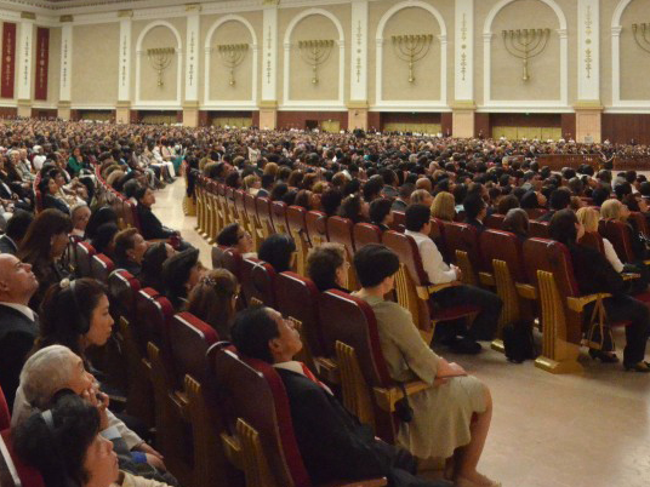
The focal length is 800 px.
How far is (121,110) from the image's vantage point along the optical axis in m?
32.5

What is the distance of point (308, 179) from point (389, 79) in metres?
21.0

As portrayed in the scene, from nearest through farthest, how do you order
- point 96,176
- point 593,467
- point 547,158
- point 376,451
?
point 376,451, point 593,467, point 96,176, point 547,158

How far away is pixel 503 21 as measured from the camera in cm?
2682

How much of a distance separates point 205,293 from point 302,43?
2755cm

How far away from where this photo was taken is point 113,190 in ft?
24.1

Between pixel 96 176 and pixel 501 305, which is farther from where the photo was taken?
pixel 96 176

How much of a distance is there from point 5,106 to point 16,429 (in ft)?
107

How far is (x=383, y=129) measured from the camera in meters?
28.4

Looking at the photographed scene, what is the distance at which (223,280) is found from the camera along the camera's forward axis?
290 centimetres

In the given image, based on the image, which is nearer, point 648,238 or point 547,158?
point 648,238

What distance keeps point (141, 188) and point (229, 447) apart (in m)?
3.98

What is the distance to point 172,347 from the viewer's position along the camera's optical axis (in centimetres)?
258

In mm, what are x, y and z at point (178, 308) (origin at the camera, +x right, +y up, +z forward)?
(-603, -268, 3255)

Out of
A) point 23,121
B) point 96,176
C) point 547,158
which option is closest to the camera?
point 96,176

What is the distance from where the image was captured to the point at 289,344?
222 centimetres

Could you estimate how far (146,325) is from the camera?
2.81 metres

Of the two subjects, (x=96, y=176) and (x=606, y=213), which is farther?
(x=96, y=176)

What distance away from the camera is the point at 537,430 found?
3.52 m

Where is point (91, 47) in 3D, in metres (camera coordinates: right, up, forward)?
(-9.90, 8.37, 32.92)

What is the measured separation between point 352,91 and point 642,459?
26.0 meters

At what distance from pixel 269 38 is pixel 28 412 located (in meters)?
29.0

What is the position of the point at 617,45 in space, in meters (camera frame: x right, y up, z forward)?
(8.43, 5.85, 25.62)
